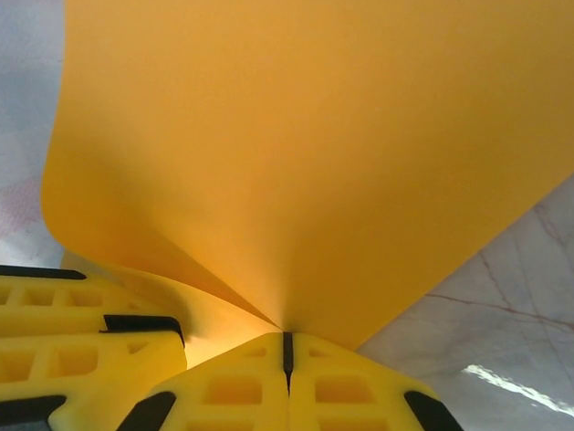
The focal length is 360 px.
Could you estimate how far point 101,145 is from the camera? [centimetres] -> I'd say 9.3 centimetres.
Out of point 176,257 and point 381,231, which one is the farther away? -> Point 176,257 is the more distant one.
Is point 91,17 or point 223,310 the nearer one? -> Looks like point 91,17.
